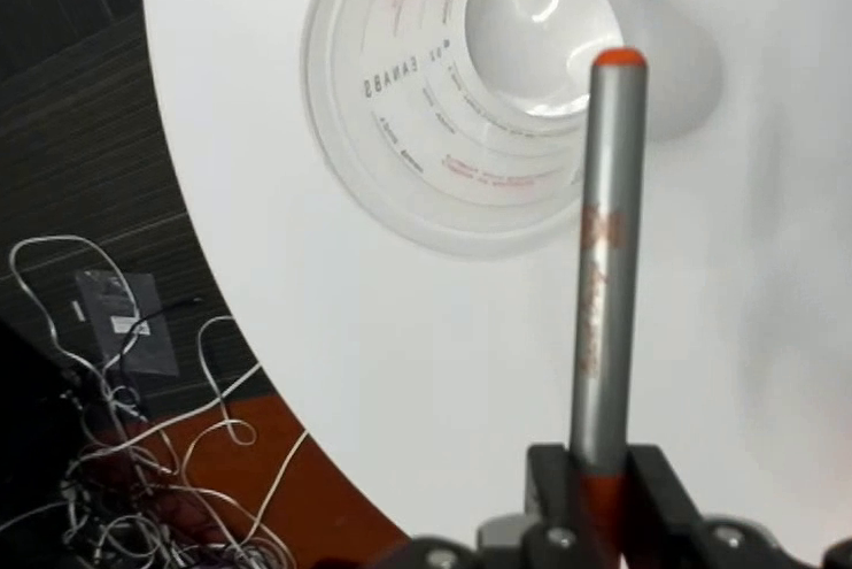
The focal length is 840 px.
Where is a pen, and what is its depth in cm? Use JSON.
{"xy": [610, 267], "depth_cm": 15.6}
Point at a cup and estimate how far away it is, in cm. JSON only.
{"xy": [411, 140], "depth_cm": 27.7}
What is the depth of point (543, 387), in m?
0.39
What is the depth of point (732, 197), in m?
0.32
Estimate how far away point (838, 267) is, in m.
0.32
